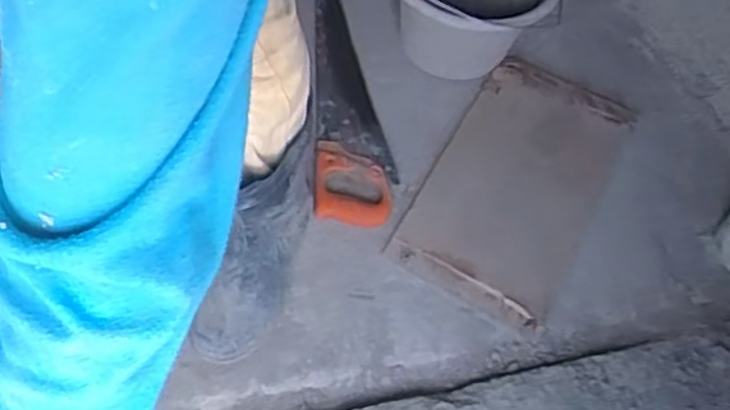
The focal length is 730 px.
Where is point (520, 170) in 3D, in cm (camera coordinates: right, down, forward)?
(21.5, -5.1, 106.4)

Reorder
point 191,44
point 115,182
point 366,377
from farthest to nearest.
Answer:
point 366,377, point 115,182, point 191,44

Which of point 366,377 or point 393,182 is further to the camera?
point 393,182

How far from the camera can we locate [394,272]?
957 millimetres

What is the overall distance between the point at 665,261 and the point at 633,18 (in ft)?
1.305

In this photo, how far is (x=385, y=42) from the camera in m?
1.152

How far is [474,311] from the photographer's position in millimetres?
943

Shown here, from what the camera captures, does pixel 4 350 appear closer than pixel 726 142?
Yes

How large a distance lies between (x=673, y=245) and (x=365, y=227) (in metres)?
0.394

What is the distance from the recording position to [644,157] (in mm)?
1152

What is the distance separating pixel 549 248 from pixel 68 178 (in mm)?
840

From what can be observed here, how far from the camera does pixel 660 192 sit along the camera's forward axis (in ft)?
3.464

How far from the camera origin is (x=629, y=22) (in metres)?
1.175

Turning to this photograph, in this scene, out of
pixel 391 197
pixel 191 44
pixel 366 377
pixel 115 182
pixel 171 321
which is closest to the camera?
pixel 191 44

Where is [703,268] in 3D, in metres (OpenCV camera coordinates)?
(0.420, 0.077, 0.993)

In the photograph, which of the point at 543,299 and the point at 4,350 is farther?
the point at 543,299

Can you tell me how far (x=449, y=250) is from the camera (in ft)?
3.219

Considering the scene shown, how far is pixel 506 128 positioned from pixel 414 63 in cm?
16.9

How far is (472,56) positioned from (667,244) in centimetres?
36.1

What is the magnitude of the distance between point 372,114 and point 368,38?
163 mm

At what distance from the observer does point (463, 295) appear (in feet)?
3.115

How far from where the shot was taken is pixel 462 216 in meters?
1.017

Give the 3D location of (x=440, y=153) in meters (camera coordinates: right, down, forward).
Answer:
(0.105, -0.075, 1.066)
